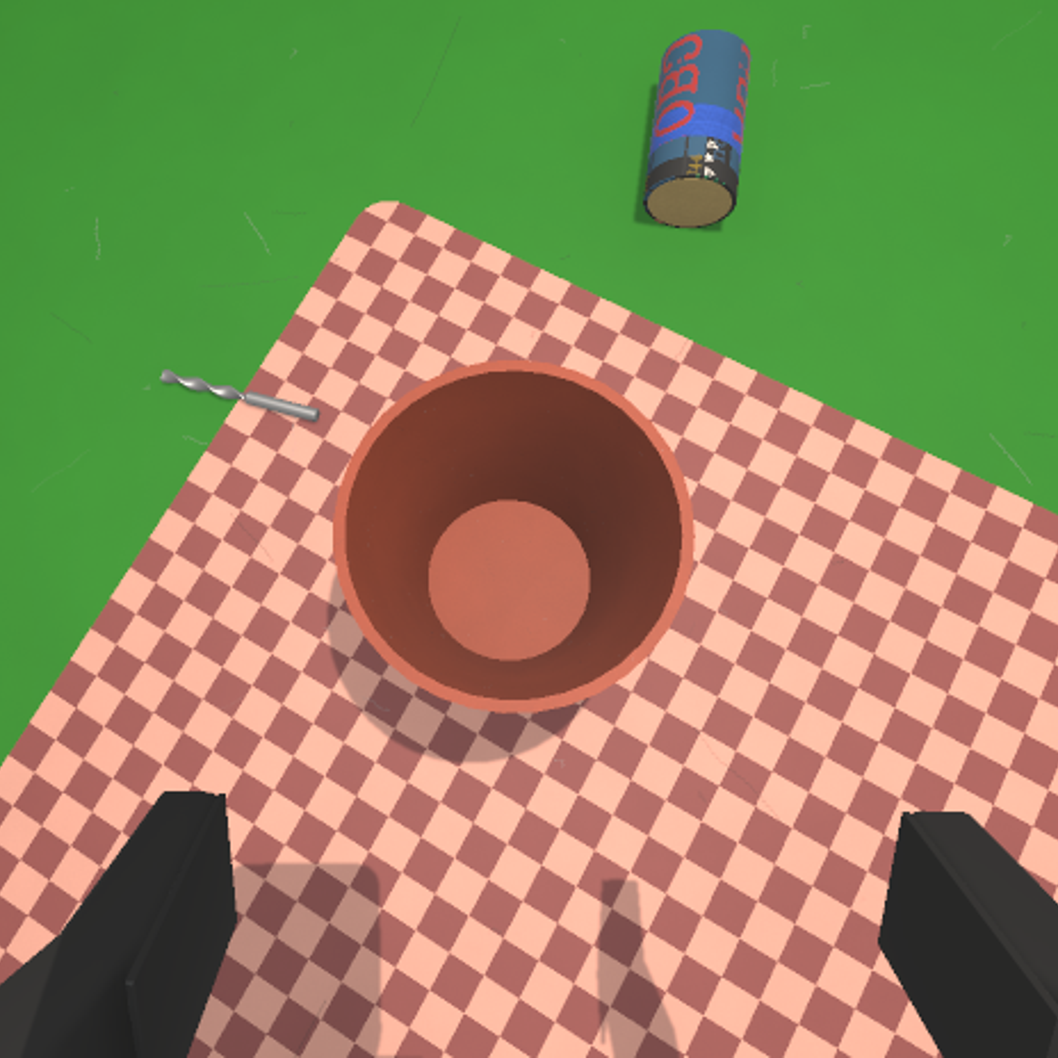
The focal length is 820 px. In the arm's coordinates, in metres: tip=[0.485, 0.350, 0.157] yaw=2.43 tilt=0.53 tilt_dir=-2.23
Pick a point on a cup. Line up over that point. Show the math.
Cup: at (514, 536)
Spot straight below the gripper: (522, 766)
Error right in the picture ≈ -0.004 m
Error up in the picture ≈ 0.078 m
Picture right, in the arm's axes = (cos(yaw), sin(yaw)) = (cos(2.43), sin(2.43)) = (-0.757, 0.653)
Picture up, in the arm's axes = (-sin(yaw), cos(yaw)) = (-0.653, -0.757)
Move = error right × picture right + error up × picture up = -0.004 × (-0.757, 0.653) + 0.078 × (-0.653, -0.757) = (-0.048, -0.062) m
Goal = tip + move = (0.485, 0.350) + (-0.048, -0.062) = (0.437, 0.288) m
Length of the move = √((-0.048)² + (-0.062)²) = 0.078 m
Lined up before moving (within 0.02 m)? 0.078 ≥ 0.02, so no
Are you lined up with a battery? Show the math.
Battery: at (698, 131)
Spot straight below the gripper: (522, 766)
Error right in the picture ≈ 0.060 m
Error up in the picture ≈ 0.218 m
Picture right, in the arm's axes = (cos(yaw), sin(yaw)) = (cos(2.43), sin(2.43)) = (-0.757, 0.653)
Picture up, in the arm's axes = (-sin(yaw), cos(yaw)) = (-0.653, -0.757)
Move = error right × picture right + error up × picture up = 0.060 × (-0.757, 0.653) + 0.218 × (-0.653, -0.757) = (-0.188, -0.126) m
Goal = tip + move = (0.485, 0.350) + (-0.188, -0.126) = (0.297, 0.224) m
Length of the move = √((-0.188)² + (-0.126)²) = 0.226 m
Lined up (within 0.02 m)? 0.226 ≥ 0.02, so no
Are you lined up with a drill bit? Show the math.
Drill bit: at (247, 397)
Spot straight below the gripper: (522, 766)
Error right in the picture ≈ -0.105 m
Error up in the picture ≈ 0.130 m
Picture right, in the arm's axes = (cos(yaw), sin(yaw)) = (cos(2.43), sin(2.43)) = (-0.757, 0.653)
Picture up, in the arm's axes = (-sin(yaw), cos(yaw)) = (-0.653, -0.757)
Move = error right × picture right + error up × picture up = -0.105 × (-0.757, 0.653) + 0.130 × (-0.653, -0.757) = (-0.005, -0.167) m
Goal = tip + move = (0.485, 0.350) + (-0.005, -0.167) = (0.480, 0.183) m
Length of the move = √((-0.005)² + (-0.167)²) = 0.167 m
Lined up (within 0.02 m)? 0.167 ≥ 0.02, so no
